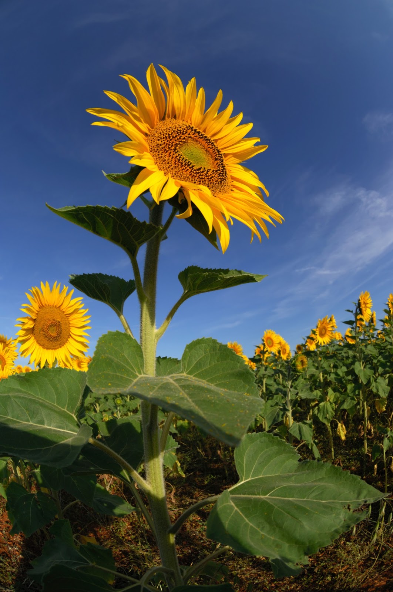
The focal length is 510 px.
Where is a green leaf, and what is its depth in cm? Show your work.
Pixel: (186, 389)
Edges: (94, 357), (261, 406)
Apparent span = sqrt((261 - 94)**2 + (406 - 357)**2) = 174 px
True span ~ 23.0 cm
Distance from the camera = focal length * true span / apparent span = 510 * 23.0 / 174 = 67.4 cm
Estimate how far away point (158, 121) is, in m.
0.936
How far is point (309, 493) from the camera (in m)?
0.769
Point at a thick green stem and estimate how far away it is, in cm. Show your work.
Pixel: (152, 411)
Edges: (152, 210), (170, 583)
Apparent span = sqrt((170 - 152)**2 + (583 - 210)**2) = 373 px
True span ~ 61.1 cm
Distance from the camera = focal length * true span / apparent span = 510 * 61.1 / 373 = 83.5 cm
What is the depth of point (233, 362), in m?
0.716
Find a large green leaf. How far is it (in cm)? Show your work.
Pixel: (286, 503)
Edges: (212, 509), (383, 496)
Apparent span = sqrt((383 - 212)**2 + (509 - 496)**2) = 171 px
True span ~ 25.4 cm
Distance from the camera = focal length * true span / apparent span = 510 * 25.4 / 171 = 75.8 cm
